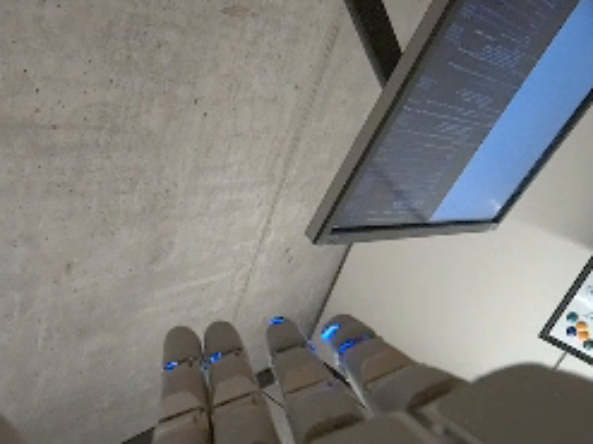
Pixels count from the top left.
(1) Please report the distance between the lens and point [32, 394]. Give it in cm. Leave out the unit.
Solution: 124.0
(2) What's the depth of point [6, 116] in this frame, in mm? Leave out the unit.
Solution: 929
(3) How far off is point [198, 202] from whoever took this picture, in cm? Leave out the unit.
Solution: 152.1
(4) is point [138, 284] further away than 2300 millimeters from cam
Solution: Nope.
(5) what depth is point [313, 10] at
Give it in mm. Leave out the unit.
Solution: 1612
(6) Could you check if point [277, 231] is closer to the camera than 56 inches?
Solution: Nope.
